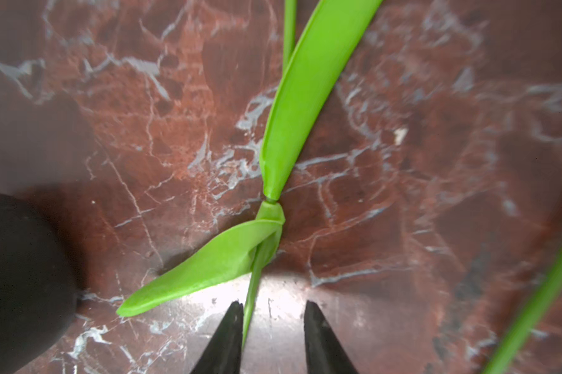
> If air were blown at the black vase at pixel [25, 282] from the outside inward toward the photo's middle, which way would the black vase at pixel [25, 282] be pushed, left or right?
Right
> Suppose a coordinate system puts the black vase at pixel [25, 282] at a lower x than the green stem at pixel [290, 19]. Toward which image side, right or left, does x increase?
Right
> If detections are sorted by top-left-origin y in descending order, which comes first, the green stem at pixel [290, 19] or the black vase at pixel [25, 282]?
The black vase
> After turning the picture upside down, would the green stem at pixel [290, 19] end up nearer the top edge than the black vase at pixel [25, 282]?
No
